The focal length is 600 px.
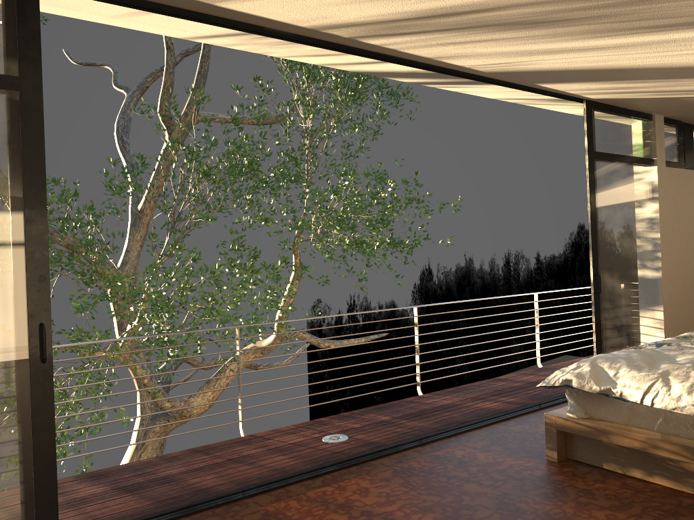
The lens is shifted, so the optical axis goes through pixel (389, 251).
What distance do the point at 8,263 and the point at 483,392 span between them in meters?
3.78

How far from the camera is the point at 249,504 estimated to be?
3.02m

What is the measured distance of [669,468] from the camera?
3008 mm

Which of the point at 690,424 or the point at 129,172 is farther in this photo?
the point at 129,172

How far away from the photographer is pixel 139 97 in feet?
44.7

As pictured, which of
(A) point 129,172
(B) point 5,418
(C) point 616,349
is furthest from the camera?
(A) point 129,172

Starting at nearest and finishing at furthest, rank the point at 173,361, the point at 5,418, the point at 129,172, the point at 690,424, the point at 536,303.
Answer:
the point at 5,418, the point at 690,424, the point at 536,303, the point at 129,172, the point at 173,361

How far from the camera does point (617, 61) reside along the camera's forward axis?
11.7ft

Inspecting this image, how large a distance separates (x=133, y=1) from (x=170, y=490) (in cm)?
250

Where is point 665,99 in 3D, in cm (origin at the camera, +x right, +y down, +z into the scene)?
(224, -122, 485)

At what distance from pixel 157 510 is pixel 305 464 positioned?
87 centimetres

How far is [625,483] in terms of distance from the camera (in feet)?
10.2

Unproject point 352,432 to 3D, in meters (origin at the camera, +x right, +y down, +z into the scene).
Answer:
(-0.26, 1.26, 4.15)

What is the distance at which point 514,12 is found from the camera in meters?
2.70

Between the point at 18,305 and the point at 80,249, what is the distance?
913cm

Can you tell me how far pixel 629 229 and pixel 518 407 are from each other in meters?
2.02

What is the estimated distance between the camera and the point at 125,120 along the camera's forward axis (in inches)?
520

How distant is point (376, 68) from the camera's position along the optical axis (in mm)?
4283

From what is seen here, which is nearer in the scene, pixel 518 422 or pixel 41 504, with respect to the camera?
pixel 41 504

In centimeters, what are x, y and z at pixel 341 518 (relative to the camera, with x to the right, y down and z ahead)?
(-23, 126, 282)

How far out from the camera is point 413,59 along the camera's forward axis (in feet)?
12.7

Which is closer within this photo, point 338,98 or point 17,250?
point 17,250

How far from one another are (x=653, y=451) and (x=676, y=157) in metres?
3.93
